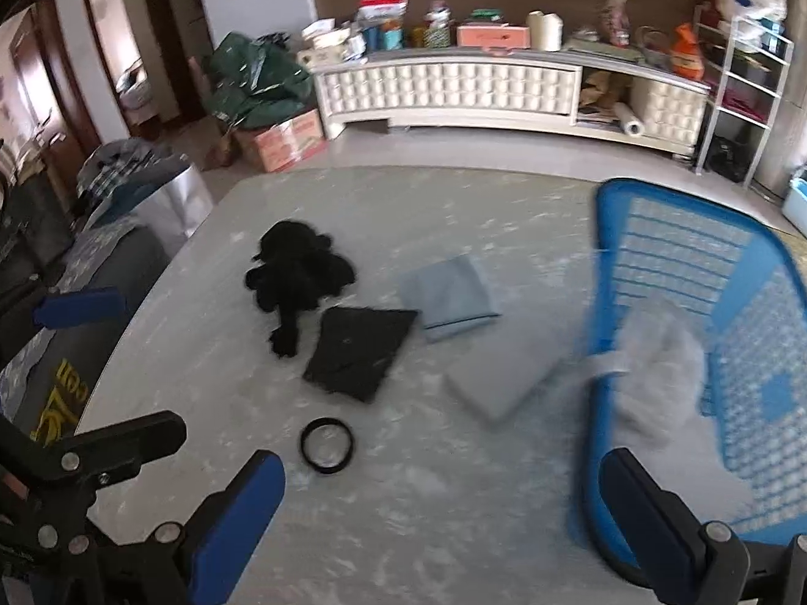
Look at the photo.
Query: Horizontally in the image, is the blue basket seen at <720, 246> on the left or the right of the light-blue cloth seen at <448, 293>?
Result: right
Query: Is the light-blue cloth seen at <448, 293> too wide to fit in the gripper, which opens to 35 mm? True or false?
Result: true
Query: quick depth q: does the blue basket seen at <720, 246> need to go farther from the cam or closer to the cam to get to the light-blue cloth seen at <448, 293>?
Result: farther
